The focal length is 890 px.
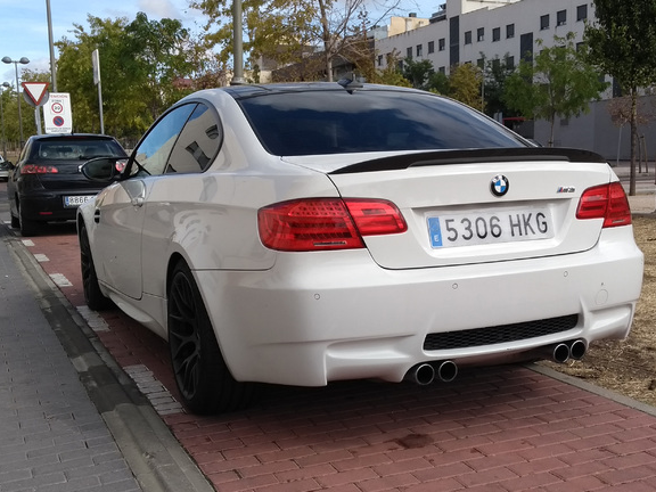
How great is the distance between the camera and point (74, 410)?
462 centimetres

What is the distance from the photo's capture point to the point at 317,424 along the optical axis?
427 cm

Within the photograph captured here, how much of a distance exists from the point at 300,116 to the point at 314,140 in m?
0.28

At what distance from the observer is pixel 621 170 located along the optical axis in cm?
4003

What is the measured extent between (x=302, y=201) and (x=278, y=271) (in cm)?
30

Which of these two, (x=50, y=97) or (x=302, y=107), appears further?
(x=50, y=97)

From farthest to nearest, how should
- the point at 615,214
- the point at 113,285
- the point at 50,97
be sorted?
the point at 50,97 → the point at 113,285 → the point at 615,214

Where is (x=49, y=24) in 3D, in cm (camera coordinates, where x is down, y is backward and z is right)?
(-800, -3230, -1006)

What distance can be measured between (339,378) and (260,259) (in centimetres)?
59

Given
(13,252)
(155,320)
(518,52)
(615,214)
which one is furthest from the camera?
(518,52)

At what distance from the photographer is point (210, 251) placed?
4.00m

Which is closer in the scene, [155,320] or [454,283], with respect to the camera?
[454,283]

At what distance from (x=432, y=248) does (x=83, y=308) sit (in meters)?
4.70

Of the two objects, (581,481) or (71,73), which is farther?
(71,73)

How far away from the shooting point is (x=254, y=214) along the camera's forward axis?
12.2 ft

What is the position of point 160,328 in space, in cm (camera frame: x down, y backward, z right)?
(46, -496, -93)

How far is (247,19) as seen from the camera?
21.8 metres

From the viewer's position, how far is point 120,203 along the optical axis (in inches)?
228

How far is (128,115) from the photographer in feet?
140

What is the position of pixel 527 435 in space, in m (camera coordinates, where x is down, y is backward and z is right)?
(0.85, -4.02, 0.90)

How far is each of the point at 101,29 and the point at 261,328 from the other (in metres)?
44.5

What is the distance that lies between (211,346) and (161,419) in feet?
1.88

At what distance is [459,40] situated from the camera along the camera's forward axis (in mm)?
79441
